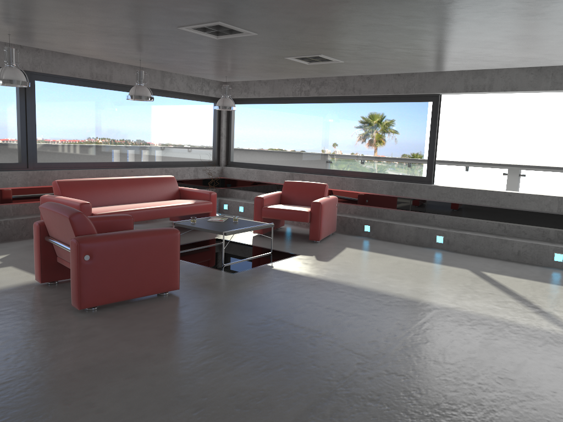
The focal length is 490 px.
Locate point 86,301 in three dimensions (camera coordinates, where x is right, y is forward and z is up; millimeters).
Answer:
(-1718, 4285, -795)

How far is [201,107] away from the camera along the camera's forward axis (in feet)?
33.9

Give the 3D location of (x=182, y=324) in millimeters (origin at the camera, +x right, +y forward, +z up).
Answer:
(-844, 4146, -965)

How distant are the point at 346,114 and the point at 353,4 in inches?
214

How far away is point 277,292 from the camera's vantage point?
515 centimetres

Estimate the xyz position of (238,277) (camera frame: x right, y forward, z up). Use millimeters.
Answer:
(-491, 5621, -770)

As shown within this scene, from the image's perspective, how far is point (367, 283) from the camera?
18.5 feet

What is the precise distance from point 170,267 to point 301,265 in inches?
78.6

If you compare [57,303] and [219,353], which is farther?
[57,303]

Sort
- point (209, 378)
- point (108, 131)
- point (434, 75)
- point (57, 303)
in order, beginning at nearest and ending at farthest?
point (209, 378)
point (57, 303)
point (434, 75)
point (108, 131)

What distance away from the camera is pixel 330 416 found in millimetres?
2849

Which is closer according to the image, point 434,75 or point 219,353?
point 219,353

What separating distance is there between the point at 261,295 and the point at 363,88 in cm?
505

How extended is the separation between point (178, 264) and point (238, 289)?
0.70 m

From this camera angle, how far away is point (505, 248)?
281 inches

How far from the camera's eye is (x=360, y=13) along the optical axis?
13.1ft

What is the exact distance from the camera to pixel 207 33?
16.4ft

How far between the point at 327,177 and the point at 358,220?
1191 mm

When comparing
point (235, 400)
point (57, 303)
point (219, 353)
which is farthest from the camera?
point (57, 303)

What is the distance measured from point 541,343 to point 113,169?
7.10m

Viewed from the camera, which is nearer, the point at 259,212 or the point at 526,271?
the point at 526,271

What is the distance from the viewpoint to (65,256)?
4.81 metres

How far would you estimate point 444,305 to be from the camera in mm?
4940
